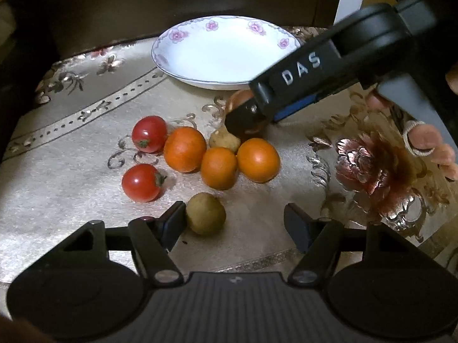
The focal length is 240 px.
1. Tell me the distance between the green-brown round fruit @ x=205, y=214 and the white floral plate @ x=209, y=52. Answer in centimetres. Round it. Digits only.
23
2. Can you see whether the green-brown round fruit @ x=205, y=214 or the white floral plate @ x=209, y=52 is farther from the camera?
white floral plate
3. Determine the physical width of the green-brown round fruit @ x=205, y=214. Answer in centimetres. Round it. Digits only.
3
